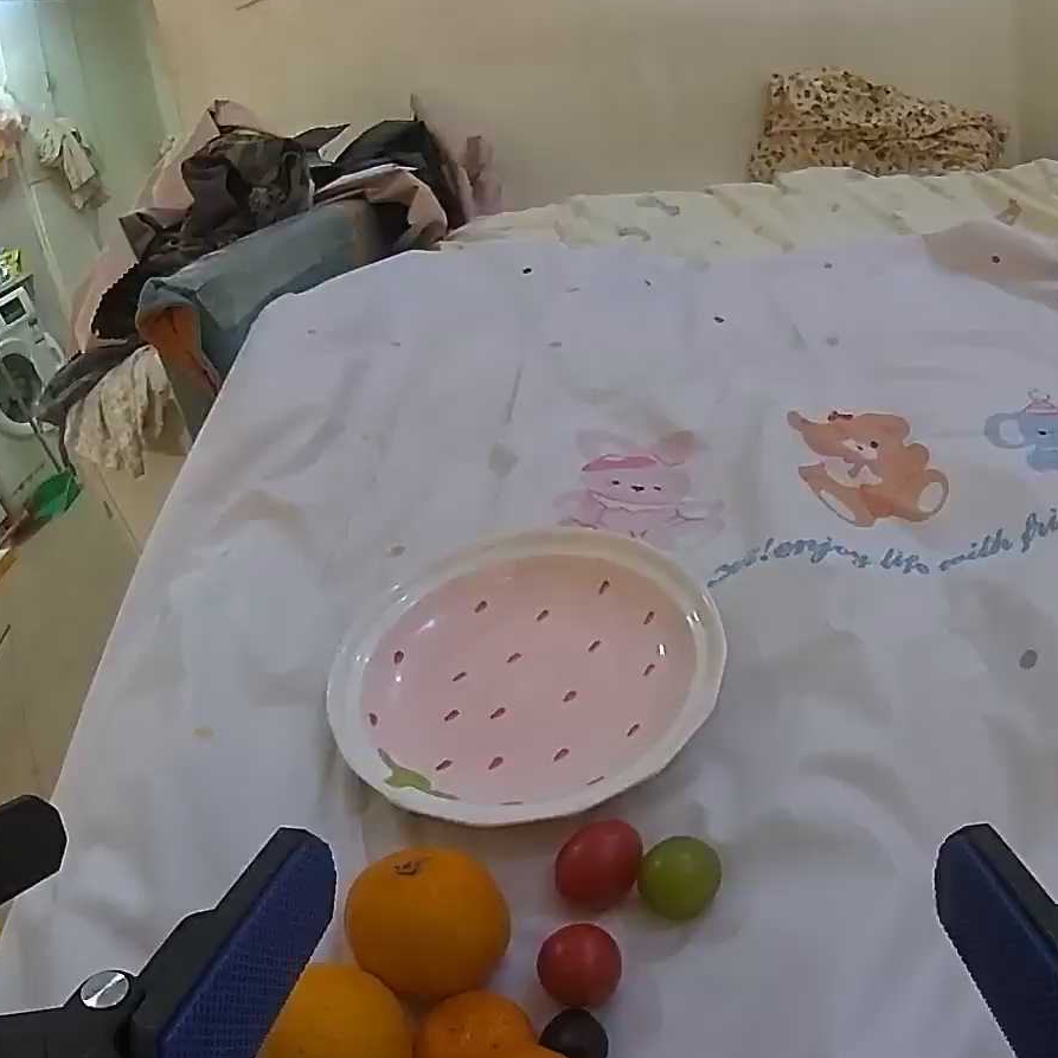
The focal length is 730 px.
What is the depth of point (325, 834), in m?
0.296
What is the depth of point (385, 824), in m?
0.303
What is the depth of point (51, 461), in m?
2.082
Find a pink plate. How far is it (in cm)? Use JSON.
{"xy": [536, 674], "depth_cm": 37.7}
